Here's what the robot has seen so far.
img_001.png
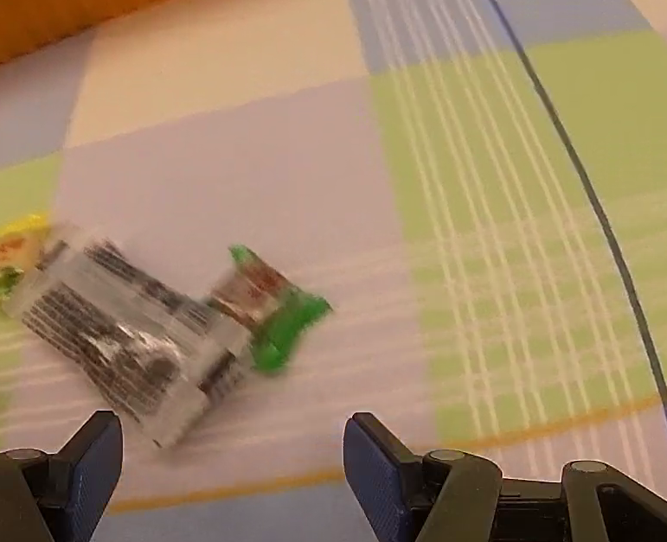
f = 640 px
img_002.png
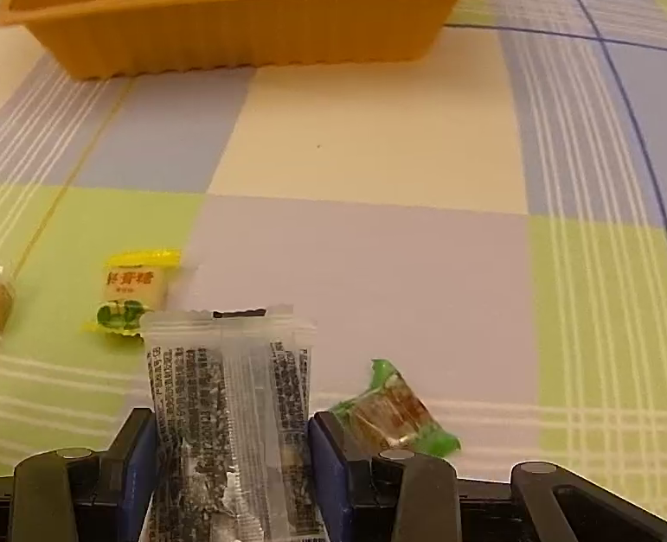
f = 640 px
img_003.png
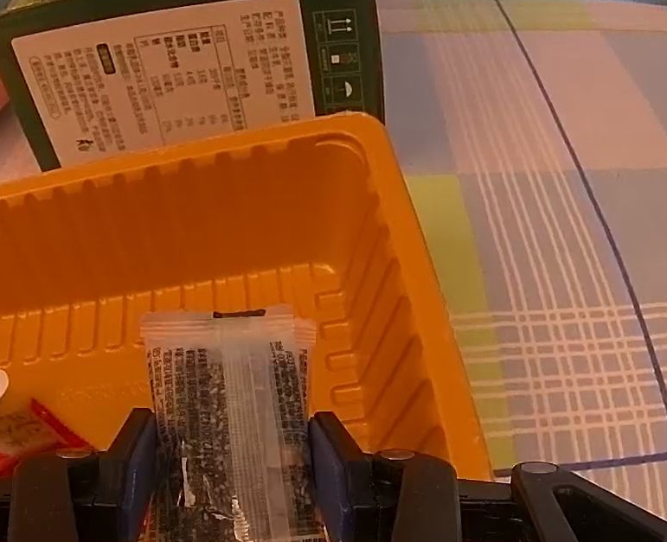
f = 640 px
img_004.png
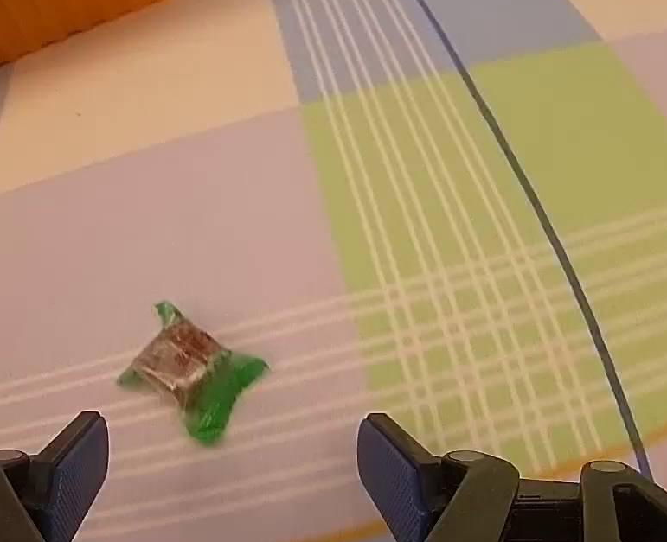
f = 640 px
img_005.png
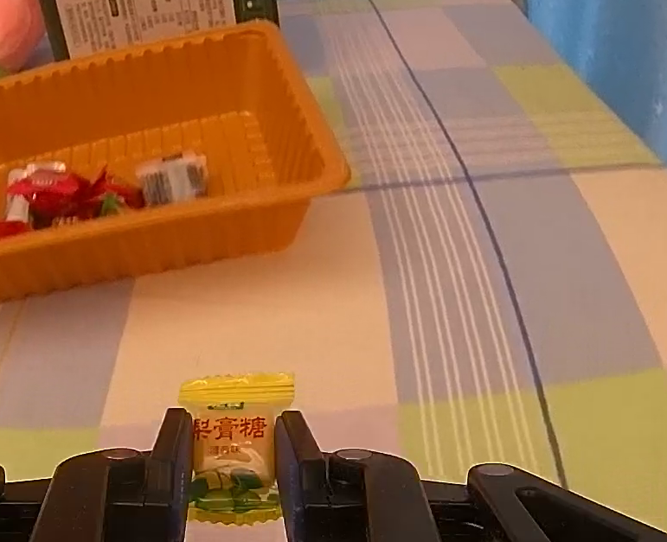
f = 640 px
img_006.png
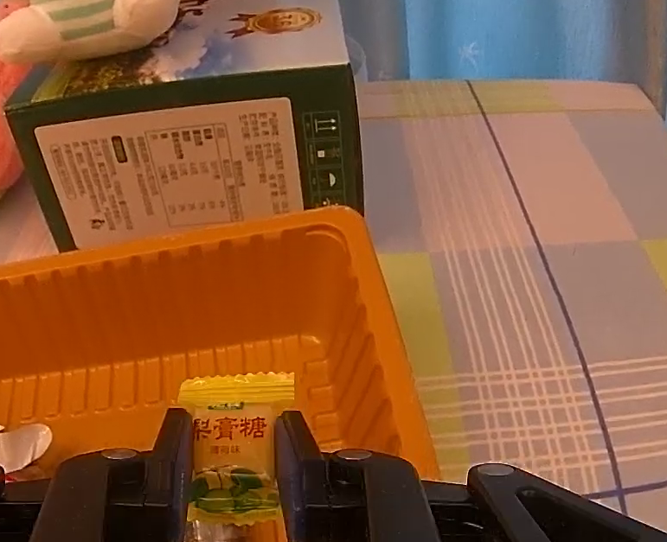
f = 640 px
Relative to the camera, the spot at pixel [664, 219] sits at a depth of 418 mm.
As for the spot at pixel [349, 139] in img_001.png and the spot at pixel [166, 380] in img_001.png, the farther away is the spot at pixel [349, 139] in img_001.png.
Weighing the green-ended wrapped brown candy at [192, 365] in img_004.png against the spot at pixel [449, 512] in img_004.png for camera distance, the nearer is the spot at pixel [449, 512] in img_004.png.
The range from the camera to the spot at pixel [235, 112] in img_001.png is 281 mm.
